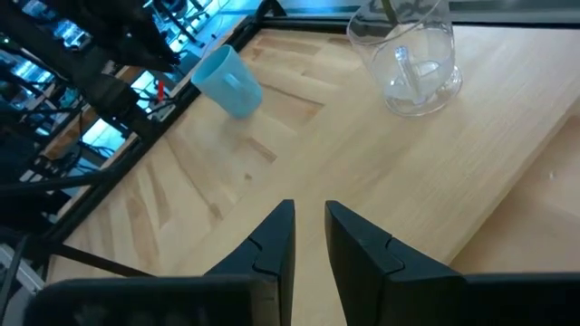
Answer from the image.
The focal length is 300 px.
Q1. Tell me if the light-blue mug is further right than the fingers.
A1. No

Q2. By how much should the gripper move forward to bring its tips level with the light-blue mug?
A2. Roughly 37.8 centimetres

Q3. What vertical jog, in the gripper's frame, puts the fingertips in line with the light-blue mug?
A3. Up: 1.3 centimetres

